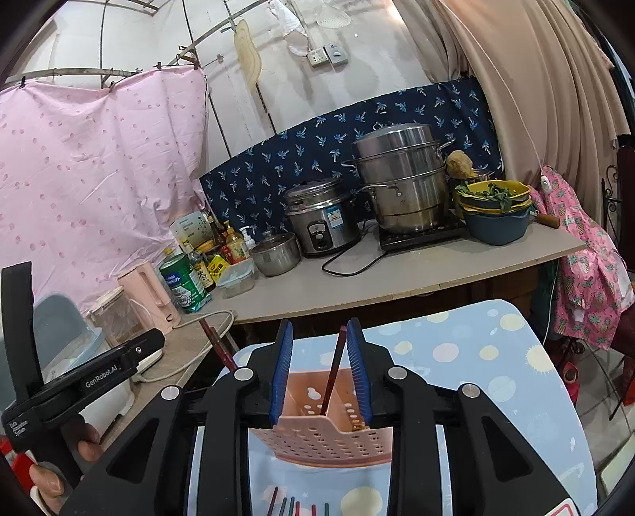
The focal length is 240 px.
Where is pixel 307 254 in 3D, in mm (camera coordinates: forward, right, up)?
(935, -44, 47)

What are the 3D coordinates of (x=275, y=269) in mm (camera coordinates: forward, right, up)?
(890, -159, -11)

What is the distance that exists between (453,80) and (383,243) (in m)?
0.816

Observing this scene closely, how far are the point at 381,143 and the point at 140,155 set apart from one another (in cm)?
99.1

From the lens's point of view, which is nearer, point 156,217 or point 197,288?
point 197,288

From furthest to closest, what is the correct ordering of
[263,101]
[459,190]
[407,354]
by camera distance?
[263,101], [459,190], [407,354]

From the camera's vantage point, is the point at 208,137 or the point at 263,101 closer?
the point at 263,101

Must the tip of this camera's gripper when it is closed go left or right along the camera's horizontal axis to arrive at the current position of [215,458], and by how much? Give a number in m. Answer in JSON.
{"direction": "left", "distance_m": 0.027}

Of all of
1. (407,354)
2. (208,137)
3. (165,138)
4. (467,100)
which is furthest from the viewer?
(208,137)

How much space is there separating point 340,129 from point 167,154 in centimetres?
79.0

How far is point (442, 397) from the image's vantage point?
0.221ft

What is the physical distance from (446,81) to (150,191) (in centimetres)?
137.4

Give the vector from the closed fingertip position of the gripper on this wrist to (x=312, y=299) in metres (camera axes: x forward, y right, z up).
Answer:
(0.524, -0.020, -0.050)

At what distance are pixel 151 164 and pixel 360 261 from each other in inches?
38.86

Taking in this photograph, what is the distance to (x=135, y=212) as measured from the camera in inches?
30.15

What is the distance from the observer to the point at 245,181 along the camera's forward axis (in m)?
1.125

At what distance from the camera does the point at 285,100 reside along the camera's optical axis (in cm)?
100.0

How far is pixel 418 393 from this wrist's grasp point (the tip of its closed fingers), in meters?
0.070

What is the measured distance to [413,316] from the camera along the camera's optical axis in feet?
1.994

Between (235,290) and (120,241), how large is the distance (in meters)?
0.491

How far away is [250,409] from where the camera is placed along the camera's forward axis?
0.067 metres

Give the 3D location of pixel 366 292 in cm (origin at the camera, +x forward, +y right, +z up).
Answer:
(59.8, 11.6, -6.3)

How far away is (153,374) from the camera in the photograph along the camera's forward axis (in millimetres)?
482

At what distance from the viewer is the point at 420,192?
0.637 metres

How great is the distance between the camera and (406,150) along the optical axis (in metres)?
0.591

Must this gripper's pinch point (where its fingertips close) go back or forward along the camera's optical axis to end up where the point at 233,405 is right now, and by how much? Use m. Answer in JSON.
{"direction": "back", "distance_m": 0.066}

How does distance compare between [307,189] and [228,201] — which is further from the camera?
[228,201]
